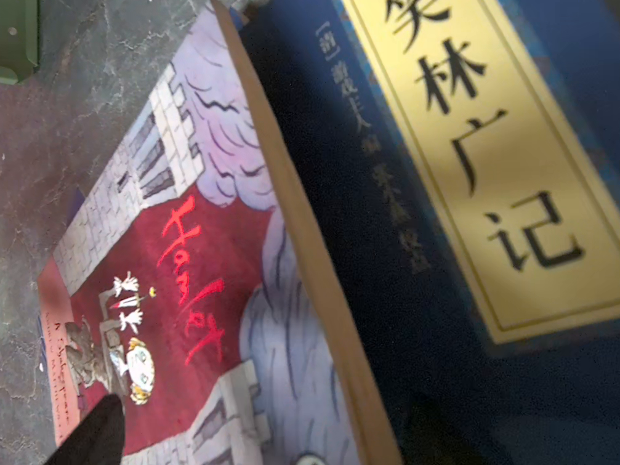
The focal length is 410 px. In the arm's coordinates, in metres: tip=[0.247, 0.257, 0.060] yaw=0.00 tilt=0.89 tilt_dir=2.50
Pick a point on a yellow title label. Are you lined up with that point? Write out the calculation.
Yellow title label: pixel (557, 270)
Where the gripper would land if lowered vertically: (259, 423)
Offset right in the image ≈ 0.051 m
Offset up in the image ≈ 0.035 m
Image right, in the arm's axes = (cos(yaw), sin(yaw)) = (cos(0.00), sin(0.00)) = (1.000, 0.000)
Image up, in the arm's axes = (-sin(yaw), cos(yaw)) = (0.000, 1.000)
Move = offset right · image right + offset up · image up = 0.051 · (1.000, 0.000) + 0.035 · (0.000, 1.000) = (0.051, 0.035) m
New position = tip + move = (0.247, 0.257) + (0.051, 0.035) = (0.298, 0.292) m
Length of the move = √(0.051² + 0.035²) = 0.062 m
Lined up (within 0.02 m)? 0.062 ≥ 0.02, so no
